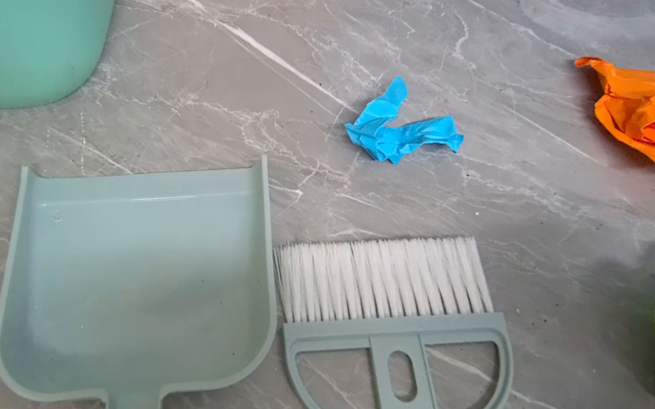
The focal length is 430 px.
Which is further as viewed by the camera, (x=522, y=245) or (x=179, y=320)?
(x=522, y=245)

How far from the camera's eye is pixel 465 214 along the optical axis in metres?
0.261

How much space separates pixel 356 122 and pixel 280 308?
109 mm

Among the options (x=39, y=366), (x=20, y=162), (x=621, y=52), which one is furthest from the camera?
(x=621, y=52)

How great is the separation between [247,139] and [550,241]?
6.98 inches

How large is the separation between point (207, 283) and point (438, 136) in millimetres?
153

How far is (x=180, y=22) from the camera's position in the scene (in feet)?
0.919

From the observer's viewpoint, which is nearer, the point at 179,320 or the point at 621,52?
the point at 179,320

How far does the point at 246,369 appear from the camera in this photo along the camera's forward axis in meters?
0.170

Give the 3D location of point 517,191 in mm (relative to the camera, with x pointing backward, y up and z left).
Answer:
(-275, 7, -106)

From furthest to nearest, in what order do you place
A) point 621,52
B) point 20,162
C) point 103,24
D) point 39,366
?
point 621,52, point 103,24, point 20,162, point 39,366

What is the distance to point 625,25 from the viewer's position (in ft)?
1.185

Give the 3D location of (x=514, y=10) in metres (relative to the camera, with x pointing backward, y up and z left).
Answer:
(-0.348, 0.130, -0.130)

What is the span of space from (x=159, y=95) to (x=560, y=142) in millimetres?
248

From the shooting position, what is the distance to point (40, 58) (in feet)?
0.659

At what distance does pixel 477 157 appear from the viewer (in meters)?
0.280

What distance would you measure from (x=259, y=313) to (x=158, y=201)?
80mm

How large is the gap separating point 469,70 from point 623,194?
11.3cm

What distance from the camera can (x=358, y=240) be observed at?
0.238 m

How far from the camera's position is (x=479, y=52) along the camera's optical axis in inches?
12.63

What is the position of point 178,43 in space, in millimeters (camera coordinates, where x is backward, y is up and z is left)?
(-272, 98, 98)

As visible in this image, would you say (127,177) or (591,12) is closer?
(127,177)

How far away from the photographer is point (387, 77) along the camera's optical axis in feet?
0.966
